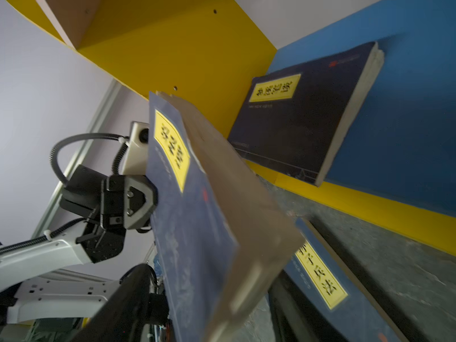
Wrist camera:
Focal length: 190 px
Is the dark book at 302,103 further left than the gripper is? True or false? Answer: False.
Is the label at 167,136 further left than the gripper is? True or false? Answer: True.
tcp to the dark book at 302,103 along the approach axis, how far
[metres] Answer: 0.167 m.
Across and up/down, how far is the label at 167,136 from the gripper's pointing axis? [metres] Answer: Left by 0.032 m, up by 0.034 m.
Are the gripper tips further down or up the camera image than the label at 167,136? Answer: Down.
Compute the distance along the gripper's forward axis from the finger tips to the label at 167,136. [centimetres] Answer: 9.8 cm.
